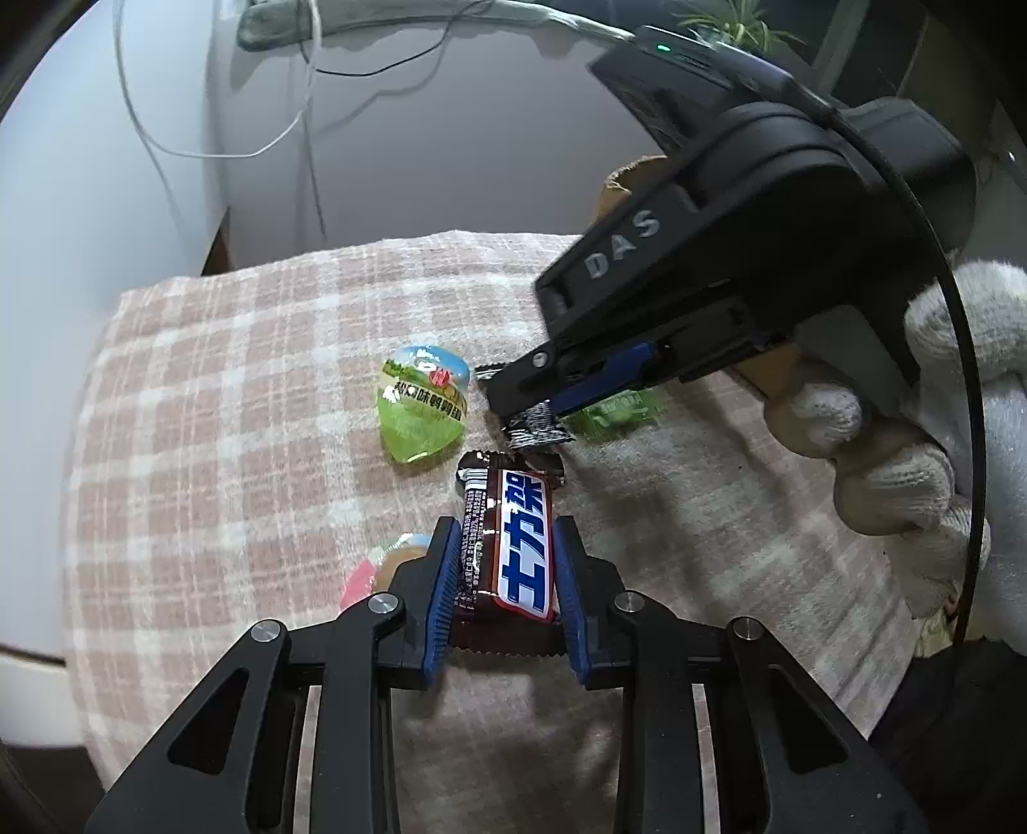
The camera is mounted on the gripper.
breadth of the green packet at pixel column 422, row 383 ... 4 cm
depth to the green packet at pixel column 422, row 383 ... 15 cm
